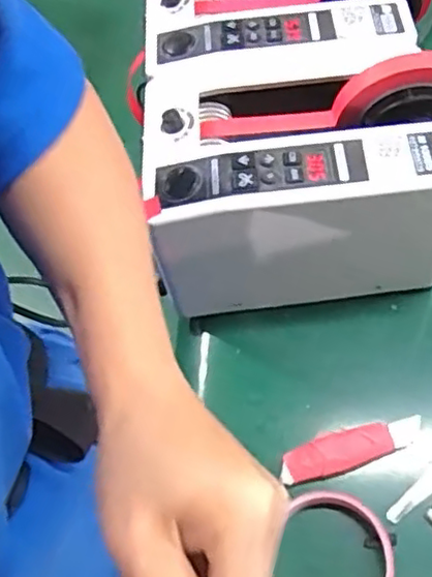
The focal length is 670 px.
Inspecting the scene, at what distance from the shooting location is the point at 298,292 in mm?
518

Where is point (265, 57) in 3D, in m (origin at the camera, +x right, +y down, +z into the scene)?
(0.036, -0.173, 0.480)

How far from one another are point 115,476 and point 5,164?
149mm

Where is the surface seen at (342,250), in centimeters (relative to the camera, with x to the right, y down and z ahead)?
(9.0, -2.7, 47.1)

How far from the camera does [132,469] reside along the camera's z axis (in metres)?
0.247

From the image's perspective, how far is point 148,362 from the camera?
278mm

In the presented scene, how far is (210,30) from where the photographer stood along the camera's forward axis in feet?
1.618

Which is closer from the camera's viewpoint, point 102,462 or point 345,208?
point 102,462

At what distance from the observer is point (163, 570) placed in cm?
24.1

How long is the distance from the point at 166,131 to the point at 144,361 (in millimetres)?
227

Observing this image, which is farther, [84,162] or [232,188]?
[232,188]

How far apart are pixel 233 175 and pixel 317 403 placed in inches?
7.11

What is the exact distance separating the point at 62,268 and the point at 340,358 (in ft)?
0.905

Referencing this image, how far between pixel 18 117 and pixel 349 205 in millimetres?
210

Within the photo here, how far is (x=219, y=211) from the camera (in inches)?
16.60

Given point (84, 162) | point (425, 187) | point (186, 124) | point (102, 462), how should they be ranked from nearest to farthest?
1. point (102, 462)
2. point (84, 162)
3. point (425, 187)
4. point (186, 124)

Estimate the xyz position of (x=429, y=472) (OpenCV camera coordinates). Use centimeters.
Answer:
(14.6, 12.3, 46.6)

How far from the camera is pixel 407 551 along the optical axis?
1.477 ft

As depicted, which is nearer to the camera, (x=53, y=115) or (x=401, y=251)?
(x=53, y=115)

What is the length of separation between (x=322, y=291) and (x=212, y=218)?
135 mm

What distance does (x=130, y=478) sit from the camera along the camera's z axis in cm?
24.6

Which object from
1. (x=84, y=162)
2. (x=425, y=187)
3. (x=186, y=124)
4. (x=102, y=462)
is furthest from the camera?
(x=186, y=124)

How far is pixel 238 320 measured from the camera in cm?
54.1
